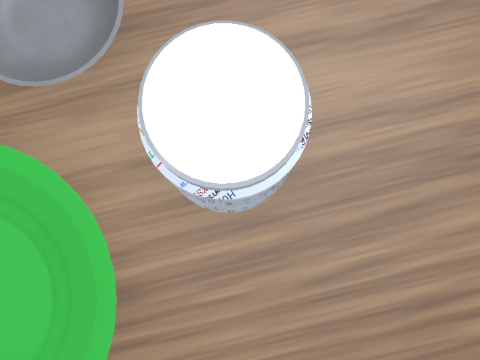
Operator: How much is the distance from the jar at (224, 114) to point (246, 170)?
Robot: 0.026 meters
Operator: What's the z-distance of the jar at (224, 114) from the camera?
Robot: 0.266 meters
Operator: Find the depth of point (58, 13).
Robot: 0.404 meters
